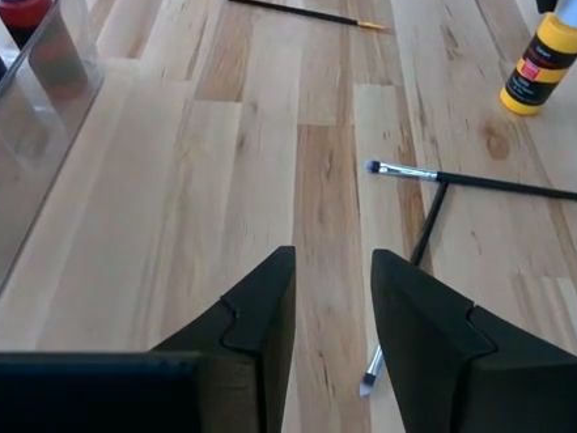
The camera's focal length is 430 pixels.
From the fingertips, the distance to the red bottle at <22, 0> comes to 27.7 cm.
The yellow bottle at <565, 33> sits 27.7 cm from the gripper's fingertips.
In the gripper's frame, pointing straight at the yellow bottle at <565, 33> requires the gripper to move up.
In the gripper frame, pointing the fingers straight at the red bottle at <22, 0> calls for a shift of 18.3 cm left and 8.4 cm up.
